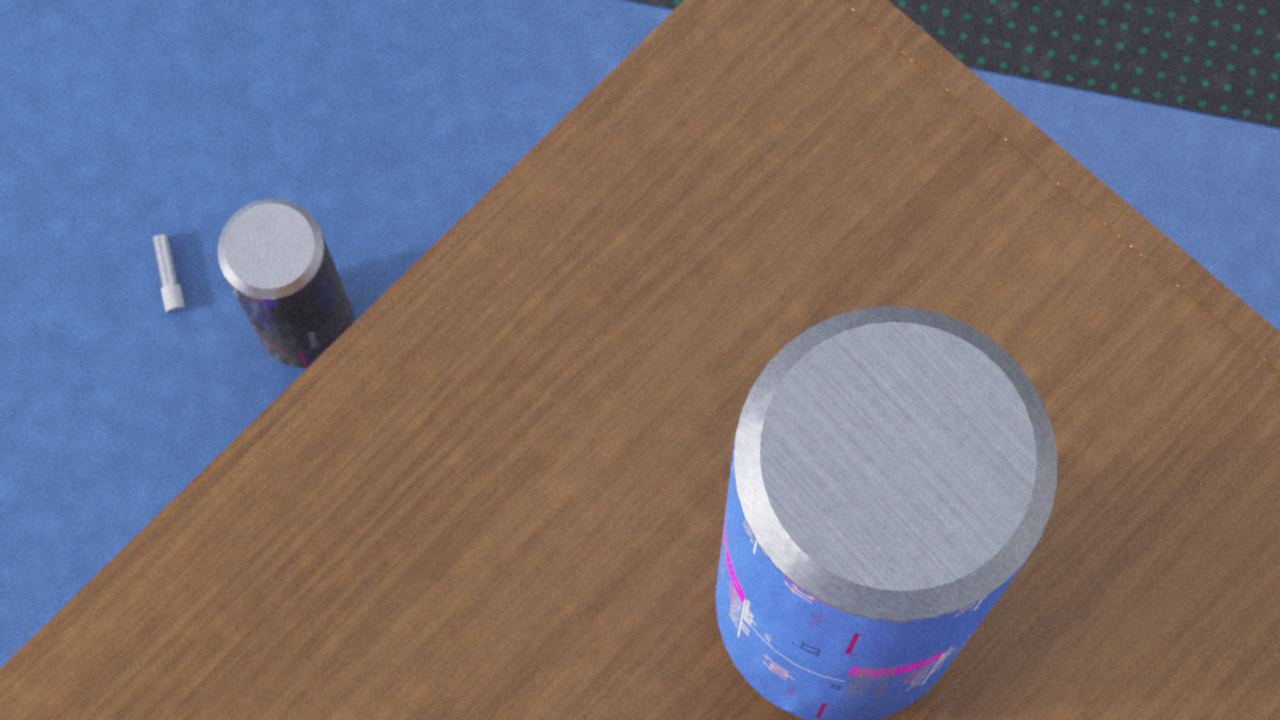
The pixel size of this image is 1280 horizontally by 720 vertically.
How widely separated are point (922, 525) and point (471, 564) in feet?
0.522

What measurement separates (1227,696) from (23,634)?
900 millimetres

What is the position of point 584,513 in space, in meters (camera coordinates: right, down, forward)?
(-0.012, 0.033, 0.528)

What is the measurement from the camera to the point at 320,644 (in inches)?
20.47

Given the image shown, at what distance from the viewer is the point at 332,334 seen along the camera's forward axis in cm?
129.4

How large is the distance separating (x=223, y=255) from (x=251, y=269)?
0.016m

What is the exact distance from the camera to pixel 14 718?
0.516 meters

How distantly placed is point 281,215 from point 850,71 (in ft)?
2.280

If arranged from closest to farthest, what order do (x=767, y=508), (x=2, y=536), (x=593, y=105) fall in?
(x=767, y=508)
(x=593, y=105)
(x=2, y=536)

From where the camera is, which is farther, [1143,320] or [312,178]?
[312,178]

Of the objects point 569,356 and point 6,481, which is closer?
point 569,356

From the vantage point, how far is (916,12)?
2406 mm

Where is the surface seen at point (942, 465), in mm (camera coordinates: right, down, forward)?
(49, 17, 392)

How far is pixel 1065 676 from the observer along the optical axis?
51.7 centimetres

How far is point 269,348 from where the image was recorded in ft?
4.287

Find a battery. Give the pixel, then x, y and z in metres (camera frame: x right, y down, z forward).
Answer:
(168, 274), at (-0.260, -0.047, 1.334)

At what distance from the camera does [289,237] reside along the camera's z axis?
1209 millimetres

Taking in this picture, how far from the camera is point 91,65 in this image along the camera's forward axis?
4.530 feet
